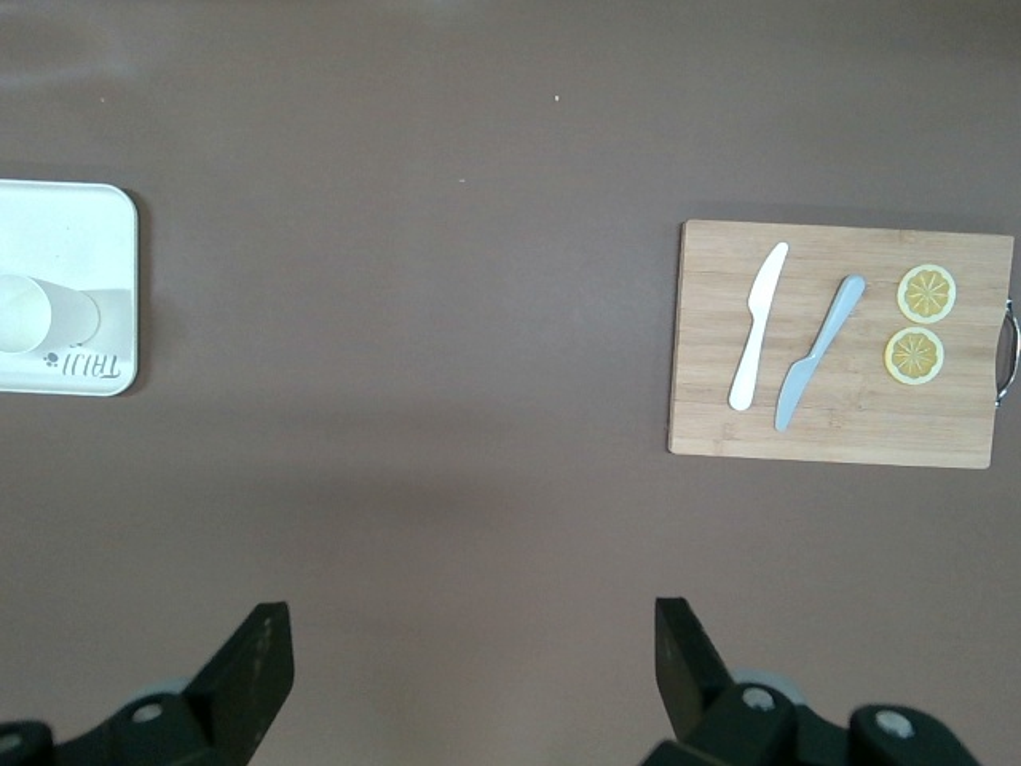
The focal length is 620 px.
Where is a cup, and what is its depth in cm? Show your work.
Location: (43, 315)
Edge pixels: (49, 283), (49, 348)
Apparent span = 348 − 283 = 65 px
Physical span ≈ 6.6 cm
Distance = focal length × physical span / apparent span = 620 × 6.6 / 65 = 63.0 cm
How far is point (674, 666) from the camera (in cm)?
13.0
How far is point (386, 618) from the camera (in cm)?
66.7
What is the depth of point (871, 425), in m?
0.62
